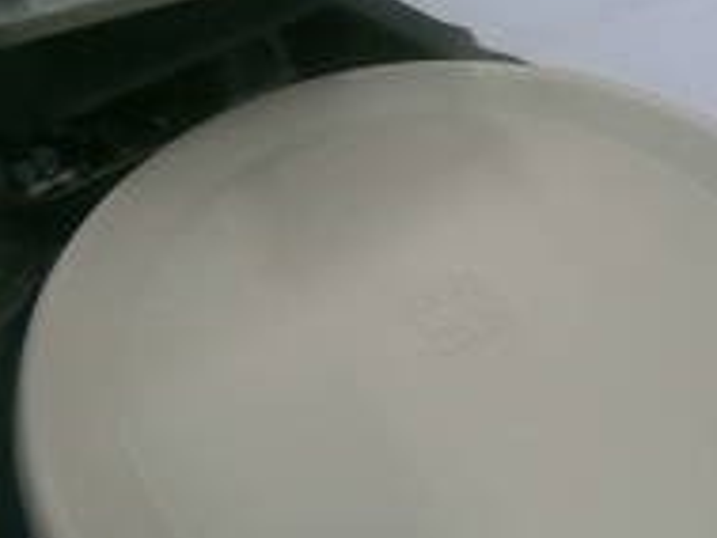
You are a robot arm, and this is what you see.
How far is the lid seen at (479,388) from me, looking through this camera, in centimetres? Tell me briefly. The depth of the lid seen at (479,388) is 7 cm.
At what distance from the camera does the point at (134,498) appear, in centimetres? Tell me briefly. The point at (134,498) is at a depth of 7 cm.
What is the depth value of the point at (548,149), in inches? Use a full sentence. The z-distance from the camera to the point at (548,149) is 4 in.
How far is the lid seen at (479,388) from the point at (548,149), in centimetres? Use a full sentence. distance from the lid seen at (479,388) to the point at (548,149) is roughly 3 cm
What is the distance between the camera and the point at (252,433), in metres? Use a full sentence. Measured from the camera, the point at (252,433) is 0.07 m away.
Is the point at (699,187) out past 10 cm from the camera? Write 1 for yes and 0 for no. 0
